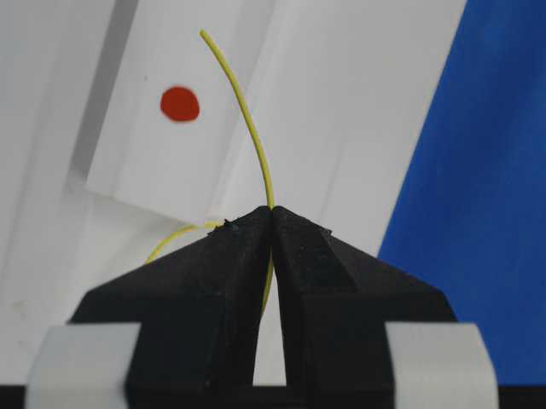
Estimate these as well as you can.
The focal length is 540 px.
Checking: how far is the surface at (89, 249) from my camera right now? Approx. 26 cm
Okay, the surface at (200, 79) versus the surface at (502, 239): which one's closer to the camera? The surface at (200, 79)
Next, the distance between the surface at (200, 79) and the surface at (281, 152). Approx. 5 cm
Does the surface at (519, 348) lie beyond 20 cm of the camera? Yes
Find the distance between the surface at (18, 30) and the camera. Approx. 24 cm
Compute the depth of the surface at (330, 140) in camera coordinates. Approx. 26 cm
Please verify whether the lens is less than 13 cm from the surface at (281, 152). No
